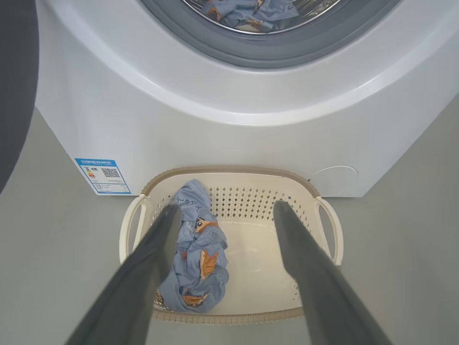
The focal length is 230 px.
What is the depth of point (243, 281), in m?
0.365
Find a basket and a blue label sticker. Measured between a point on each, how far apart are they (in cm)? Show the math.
Basket: pixel (262, 300), depth ≈ 35.0 cm
Blue label sticker: pixel (101, 169), depth ≈ 35.9 cm
Offset in the image plane ≈ 31.8 cm
Depth offset = 35.9 - 35.0 = 0.9 cm
Distance = sqrt(offset in the image plane^2 + depth offset^2) = sqrt(31.8^2 + 0.9^2) = 31.8 cm
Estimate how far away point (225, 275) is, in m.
0.355
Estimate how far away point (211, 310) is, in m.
0.344
